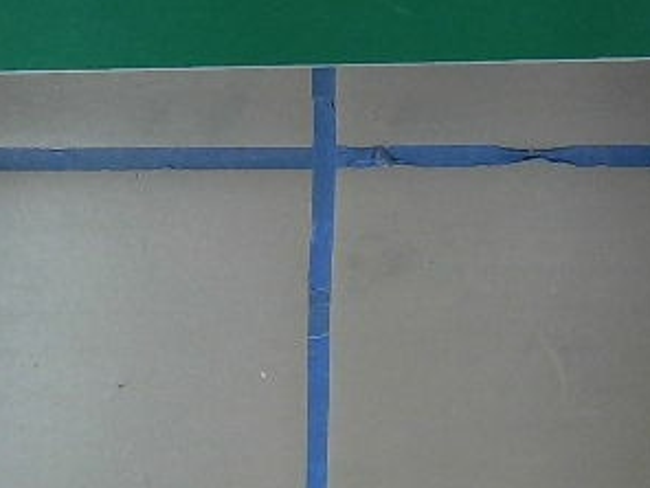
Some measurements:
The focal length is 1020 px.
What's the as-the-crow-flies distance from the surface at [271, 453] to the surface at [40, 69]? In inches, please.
8.8
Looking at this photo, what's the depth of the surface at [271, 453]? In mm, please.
492
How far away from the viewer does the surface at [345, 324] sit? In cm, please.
47.6
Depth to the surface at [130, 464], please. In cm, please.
48.8
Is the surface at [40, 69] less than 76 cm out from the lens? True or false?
True.
